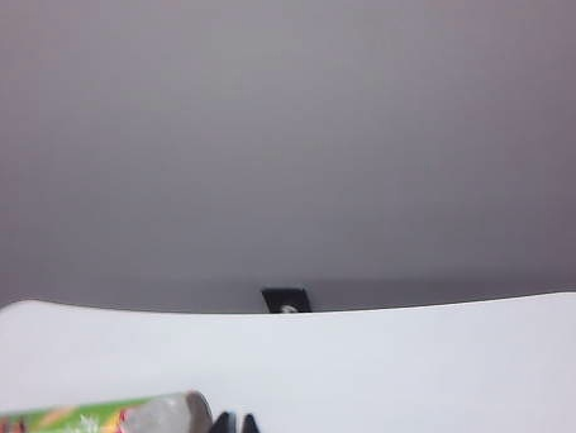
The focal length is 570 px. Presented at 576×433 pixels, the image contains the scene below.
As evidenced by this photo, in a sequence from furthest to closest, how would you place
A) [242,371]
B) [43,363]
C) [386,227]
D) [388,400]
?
[386,227] > [43,363] > [242,371] > [388,400]

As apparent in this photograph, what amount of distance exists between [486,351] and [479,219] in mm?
381

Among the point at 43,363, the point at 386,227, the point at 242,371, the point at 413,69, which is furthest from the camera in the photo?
the point at 386,227

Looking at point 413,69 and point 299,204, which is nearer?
point 413,69

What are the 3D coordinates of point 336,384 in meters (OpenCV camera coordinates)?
(0.041, 0.144, 0.500)

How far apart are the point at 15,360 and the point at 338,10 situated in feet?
1.818

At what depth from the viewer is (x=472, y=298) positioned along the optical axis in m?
0.932

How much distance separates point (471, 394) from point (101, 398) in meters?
0.343

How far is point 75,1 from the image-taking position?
79.4 cm

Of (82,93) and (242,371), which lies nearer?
(242,371)

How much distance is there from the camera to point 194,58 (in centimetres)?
80.0

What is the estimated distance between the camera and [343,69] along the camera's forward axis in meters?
0.747

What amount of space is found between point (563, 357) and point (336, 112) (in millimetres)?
444

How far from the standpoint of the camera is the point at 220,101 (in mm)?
832

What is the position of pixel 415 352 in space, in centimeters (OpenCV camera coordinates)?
(11.1, 11.8, 50.5)

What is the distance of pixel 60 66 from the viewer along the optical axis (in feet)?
2.862

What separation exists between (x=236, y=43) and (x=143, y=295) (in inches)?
24.29

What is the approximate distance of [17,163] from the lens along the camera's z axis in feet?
3.406

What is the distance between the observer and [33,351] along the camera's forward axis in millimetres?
657

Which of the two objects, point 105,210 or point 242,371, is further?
point 105,210

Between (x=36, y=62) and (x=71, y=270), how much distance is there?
0.479m

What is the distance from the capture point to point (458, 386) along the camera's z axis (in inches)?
18.32

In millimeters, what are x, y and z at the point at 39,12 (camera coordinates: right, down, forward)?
(-355, -293, 820)
